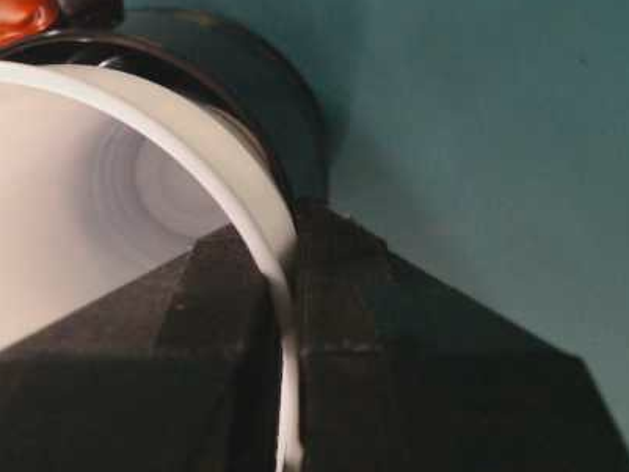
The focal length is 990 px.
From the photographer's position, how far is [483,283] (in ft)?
0.765

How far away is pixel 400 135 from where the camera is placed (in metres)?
0.225

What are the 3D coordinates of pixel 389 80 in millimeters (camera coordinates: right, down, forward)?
(17, -35, 221)

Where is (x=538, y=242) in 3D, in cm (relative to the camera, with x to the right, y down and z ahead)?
(5.2, 0.1, 22.8)

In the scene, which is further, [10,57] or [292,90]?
[292,90]

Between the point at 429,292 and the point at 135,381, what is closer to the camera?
the point at 135,381

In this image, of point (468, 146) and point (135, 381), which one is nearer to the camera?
point (135, 381)

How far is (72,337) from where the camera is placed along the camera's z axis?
0.077 meters

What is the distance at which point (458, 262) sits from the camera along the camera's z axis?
0.232m

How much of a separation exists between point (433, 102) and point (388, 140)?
0.044ft

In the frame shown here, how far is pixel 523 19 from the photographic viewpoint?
0.214m

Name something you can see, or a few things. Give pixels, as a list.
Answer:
- holder [250,87]

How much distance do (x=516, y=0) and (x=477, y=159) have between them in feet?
0.119

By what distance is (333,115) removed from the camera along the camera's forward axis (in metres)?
0.225

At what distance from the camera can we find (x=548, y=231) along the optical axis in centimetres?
22.7

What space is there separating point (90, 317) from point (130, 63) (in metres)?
0.089

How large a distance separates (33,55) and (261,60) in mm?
55

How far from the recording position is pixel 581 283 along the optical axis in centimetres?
23.0
